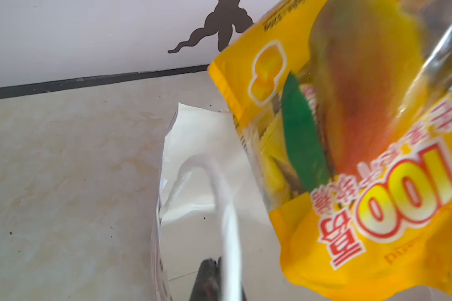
**Compute the displacement from the fingertips to the yellow mango pouch @ [388, 159] in the end-effector frame. Answer in millimeters.**
Roughly 76 millimetres to the right, 23 millimetres up and 35 millimetres forward.

